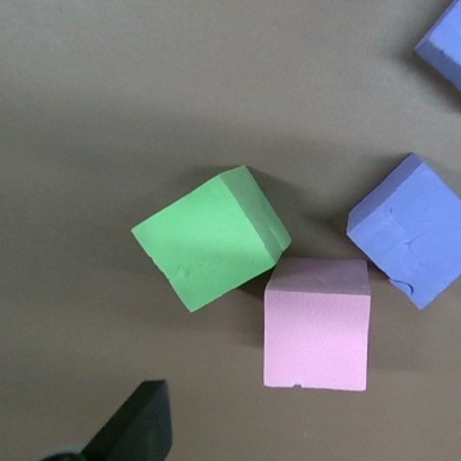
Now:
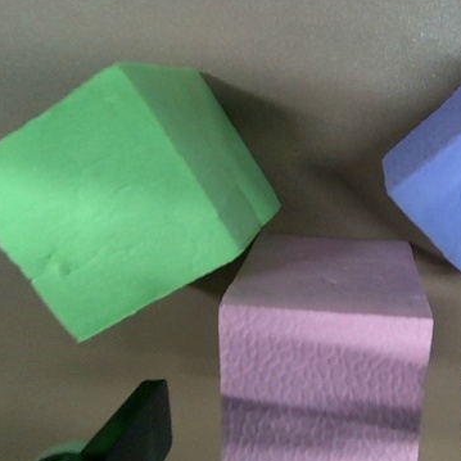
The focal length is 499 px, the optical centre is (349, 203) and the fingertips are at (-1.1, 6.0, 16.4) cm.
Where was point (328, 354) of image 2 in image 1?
[319, 314]
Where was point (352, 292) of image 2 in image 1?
[331, 284]
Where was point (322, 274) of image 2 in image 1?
[316, 276]
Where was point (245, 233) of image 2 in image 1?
[276, 254]
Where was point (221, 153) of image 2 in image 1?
[261, 213]
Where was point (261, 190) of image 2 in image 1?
[281, 232]
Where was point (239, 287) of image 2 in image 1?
[273, 282]
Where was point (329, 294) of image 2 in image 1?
[319, 285]
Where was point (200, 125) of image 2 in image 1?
[252, 199]
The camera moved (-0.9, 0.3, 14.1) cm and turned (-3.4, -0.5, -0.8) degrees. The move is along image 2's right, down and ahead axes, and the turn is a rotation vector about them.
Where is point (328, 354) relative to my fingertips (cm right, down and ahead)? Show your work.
Match in image 1: (319, 314)
Lens distortion: small
Corrected for the turn = (319, 314) rotated by (3.4, 0.5, 0.8) degrees = (322, 283)
Parallax in y = 283 - 354 = -71 px
Pixels from centre = 283 - 203 = 80 px
Depth = (focal length · move down - pixels from centre · move ahead) / parallax = (499 · 0.3 - 80 · 14.1) / (-71) = (149.7 - 1128) / (-71) = -978.3 / (-71) = 13.8 cm
Right of the camera = (x - centre x) · depth / focal length = (328 - 349) · 13.8 / 499 = -0.6 cm
Down from the camera = (y - centre y) · depth / focal length = (354 - 203) · 13.8 / 499 = 4.2 cm
From the fingertips = (right, down, depth) - fingertips = (-0.6, 4.2, 13.8) - (-1.1, 6.0, 16.4) = (0.5, -1.8, -2.6) cm
Would closing now pinch that exact spot? no
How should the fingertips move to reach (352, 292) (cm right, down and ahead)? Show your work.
Match in image 1: (331, 284)
Lens distortion: small
Corrected for the turn = (331, 284) rotated by (3.4, 0.5, 0.8) degrees = (335, 254)
Parallax in y = 254 - 292 = -38 px
Pixels from centre = 254 - 203 = 51 px
Depth = (focal length · move down - pixels from centre · move ahead) / parallax = (499 · 0.3 - 51 · 14.1) / (-38) = (149.7 - 719.1) / (-38) = -569.4 / (-38) = 15.0 cm
Right of the camera = (x - centre x) · depth / focal length = (352 - 349) · 15.0 / 499 = 0.1 cm
Down from the camera = (y - centre y) · depth / focal length = (292 - 203) · 15.0 / 499 = 2.7 cm
From the fingertips = (right, down, depth) - fingertips = (0.1, 2.7, 15.0) - (-1.1, 6.0, 16.4) = (1.2, -3.3, -1.4) cm
Would closing now pinch that exact spot? no
